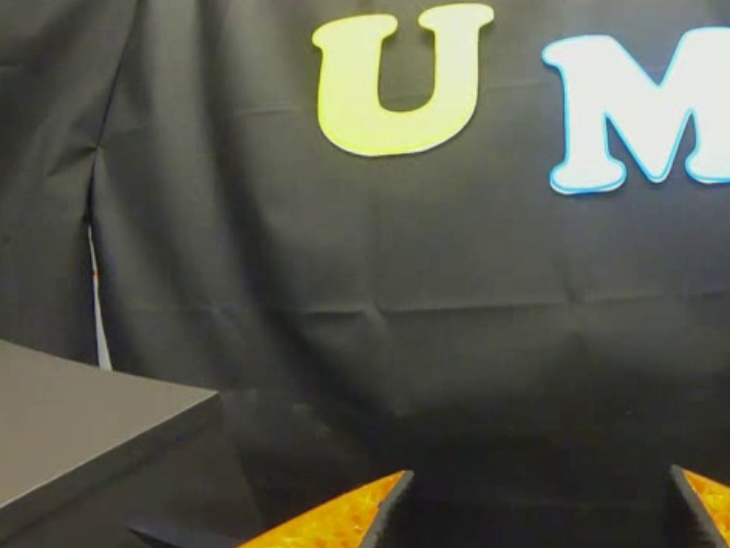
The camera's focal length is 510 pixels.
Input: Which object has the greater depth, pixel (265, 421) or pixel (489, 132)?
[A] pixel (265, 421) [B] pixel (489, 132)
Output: [A]
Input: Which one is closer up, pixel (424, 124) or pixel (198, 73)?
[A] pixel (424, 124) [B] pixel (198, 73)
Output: [A]
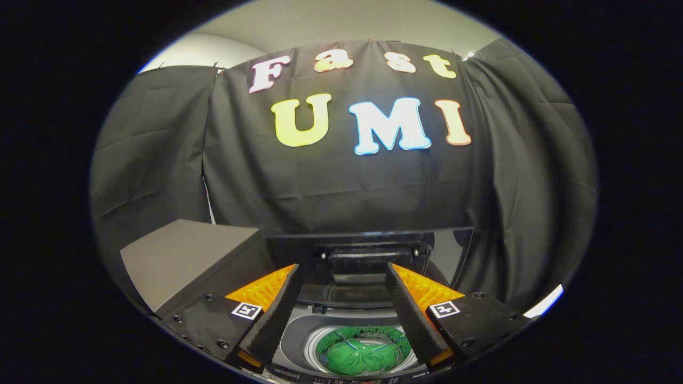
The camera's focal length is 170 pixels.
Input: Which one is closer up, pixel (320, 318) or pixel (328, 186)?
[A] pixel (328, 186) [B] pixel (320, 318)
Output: [B]
